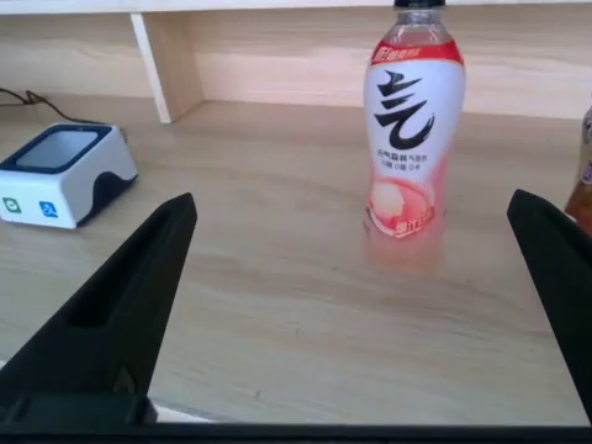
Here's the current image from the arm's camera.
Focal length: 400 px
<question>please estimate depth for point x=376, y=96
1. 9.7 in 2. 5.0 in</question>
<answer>1</answer>
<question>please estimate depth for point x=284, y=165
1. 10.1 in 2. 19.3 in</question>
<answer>2</answer>
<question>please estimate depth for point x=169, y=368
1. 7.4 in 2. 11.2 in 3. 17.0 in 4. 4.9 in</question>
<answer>2</answer>
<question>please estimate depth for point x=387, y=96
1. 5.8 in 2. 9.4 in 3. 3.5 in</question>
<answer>2</answer>
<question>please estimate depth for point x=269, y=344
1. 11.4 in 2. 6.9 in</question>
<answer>1</answer>
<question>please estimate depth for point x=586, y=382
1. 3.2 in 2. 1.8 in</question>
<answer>1</answer>
